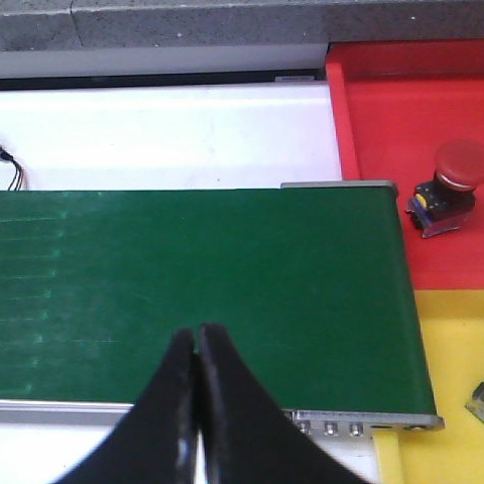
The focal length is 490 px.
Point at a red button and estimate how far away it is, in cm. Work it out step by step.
Position in the image: (466, 165)
Edges: (465, 139), (465, 190)
Size in the image = 190 - 139 = 51 px
Physical size: about 3.6 cm
Depth = focal length * physical size / size in the image = 490 * 3.6 / 51 = 34.6 cm
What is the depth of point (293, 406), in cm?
26.7
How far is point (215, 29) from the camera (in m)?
0.421
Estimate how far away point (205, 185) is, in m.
0.430
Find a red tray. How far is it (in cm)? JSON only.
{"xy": [405, 98], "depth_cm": 45.4}
